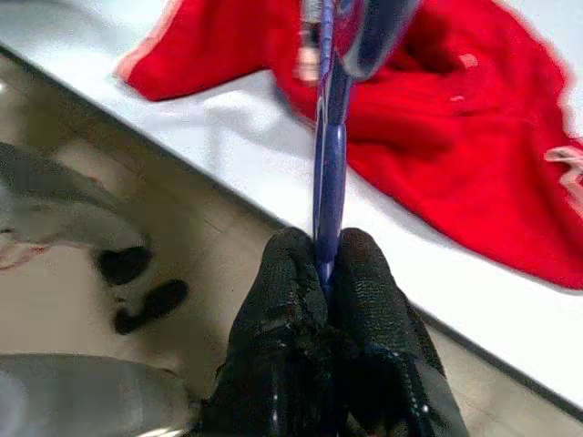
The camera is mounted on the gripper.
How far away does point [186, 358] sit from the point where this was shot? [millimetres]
About 876 mm.
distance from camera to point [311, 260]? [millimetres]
About 78 mm.
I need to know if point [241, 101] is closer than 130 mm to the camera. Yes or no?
No.
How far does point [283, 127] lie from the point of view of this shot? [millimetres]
About 276 mm.
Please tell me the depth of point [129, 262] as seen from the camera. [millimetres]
About 667 mm.
